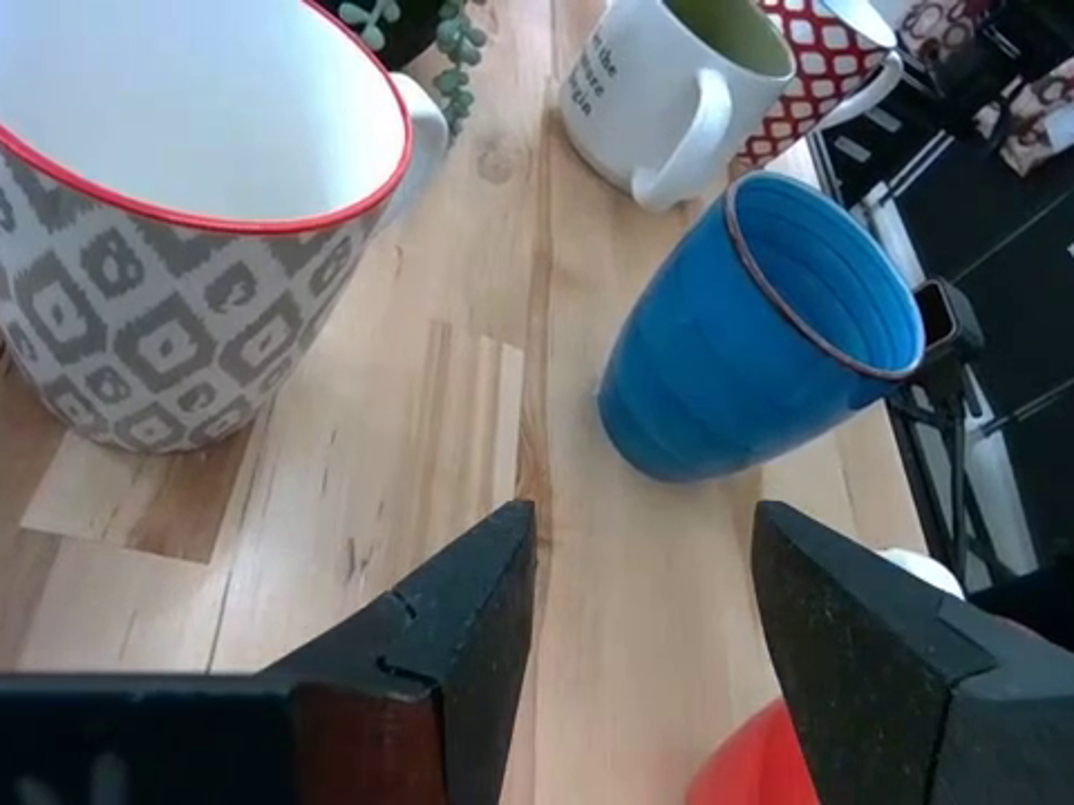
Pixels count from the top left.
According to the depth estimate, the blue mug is 21.6 centimeters from the camera.
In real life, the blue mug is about 11.9 centimeters long.
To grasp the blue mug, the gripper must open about 8.0 centimeters.
